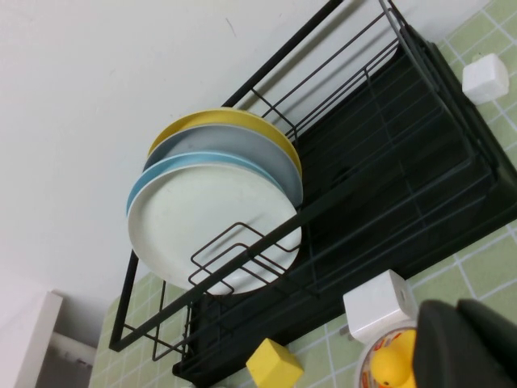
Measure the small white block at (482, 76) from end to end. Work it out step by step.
Real size: about 4.4 cm
Edges: (475, 61), (494, 98)
Apparent size = sqrt((494 - 475)^2 + (98 - 61)^2) = 42 px
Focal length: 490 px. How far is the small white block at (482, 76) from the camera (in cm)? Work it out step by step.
Depth = focal length * real size / apparent size = 490 * 4.4 / 42 = 51.3 cm
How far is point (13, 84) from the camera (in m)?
0.652
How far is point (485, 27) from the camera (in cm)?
57.0
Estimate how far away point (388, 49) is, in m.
0.644
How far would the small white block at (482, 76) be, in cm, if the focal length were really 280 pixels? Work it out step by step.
Depth = focal length * real size / apparent size = 280 * 4.4 / 42 = 29.3 cm
